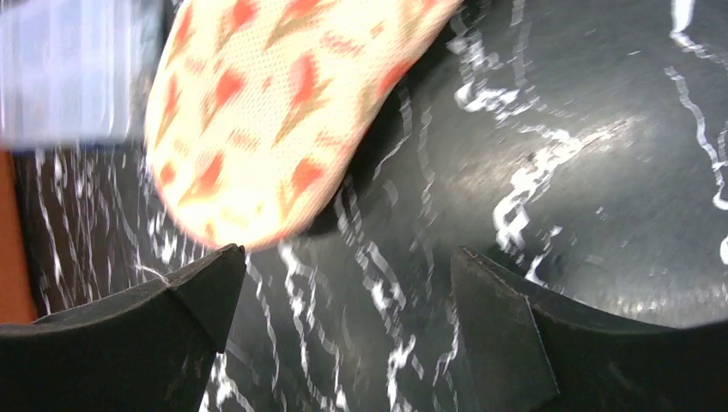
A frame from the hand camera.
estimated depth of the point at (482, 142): 20.6 centimetres.
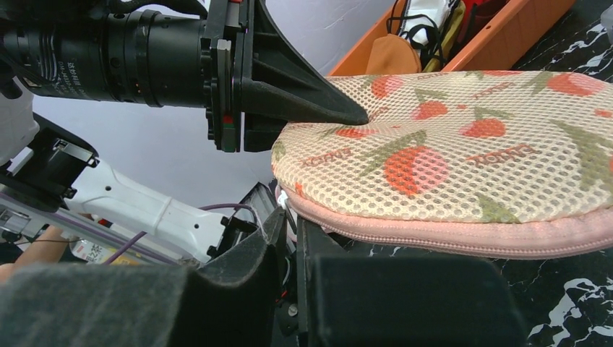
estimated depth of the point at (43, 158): 36.8 centimetres.
